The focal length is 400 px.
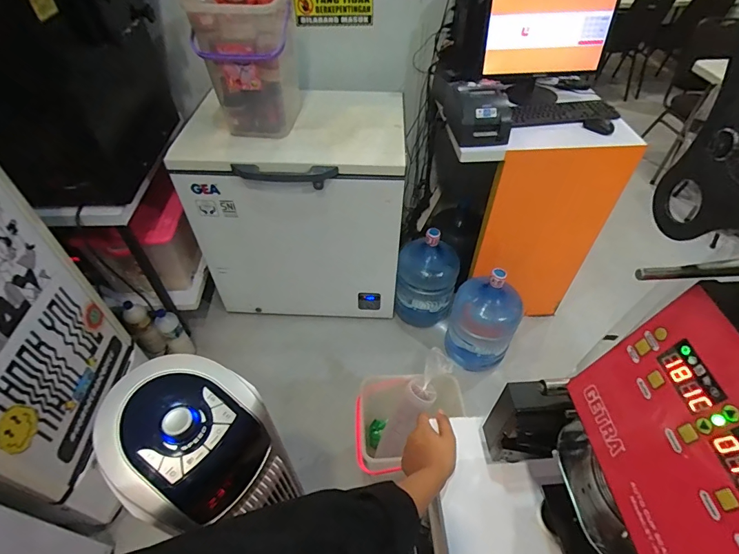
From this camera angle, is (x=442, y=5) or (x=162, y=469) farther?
(x=442, y=5)

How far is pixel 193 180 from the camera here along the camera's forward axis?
1404mm

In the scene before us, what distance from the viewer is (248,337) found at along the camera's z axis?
1860 mm

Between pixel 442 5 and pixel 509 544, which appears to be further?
pixel 442 5

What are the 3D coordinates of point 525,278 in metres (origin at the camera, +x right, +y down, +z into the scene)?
(0.700, 0.008, 1.790)

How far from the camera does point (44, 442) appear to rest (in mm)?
1081

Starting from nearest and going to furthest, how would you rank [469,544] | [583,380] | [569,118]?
[583,380] < [469,544] < [569,118]

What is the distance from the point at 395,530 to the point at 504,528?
242mm

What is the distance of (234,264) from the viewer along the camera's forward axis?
1759 millimetres

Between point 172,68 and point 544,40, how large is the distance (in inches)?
57.20

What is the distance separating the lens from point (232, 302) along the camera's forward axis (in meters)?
1.87

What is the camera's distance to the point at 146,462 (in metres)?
0.42

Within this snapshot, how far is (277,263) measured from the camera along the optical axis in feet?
5.78

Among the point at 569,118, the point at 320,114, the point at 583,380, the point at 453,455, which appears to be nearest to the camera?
the point at 583,380

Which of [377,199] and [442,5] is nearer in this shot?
[377,199]

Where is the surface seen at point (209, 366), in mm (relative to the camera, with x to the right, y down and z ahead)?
(-196, 109, 489)

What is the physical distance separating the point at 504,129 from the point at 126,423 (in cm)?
125.0

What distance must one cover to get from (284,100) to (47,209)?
0.86 metres

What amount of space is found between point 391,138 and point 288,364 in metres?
1.05

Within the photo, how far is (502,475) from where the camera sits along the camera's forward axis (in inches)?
23.91

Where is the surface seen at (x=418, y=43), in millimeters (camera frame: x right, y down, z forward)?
(204, -980, 1677)

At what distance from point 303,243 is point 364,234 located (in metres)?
0.28

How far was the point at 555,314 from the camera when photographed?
1.83 metres
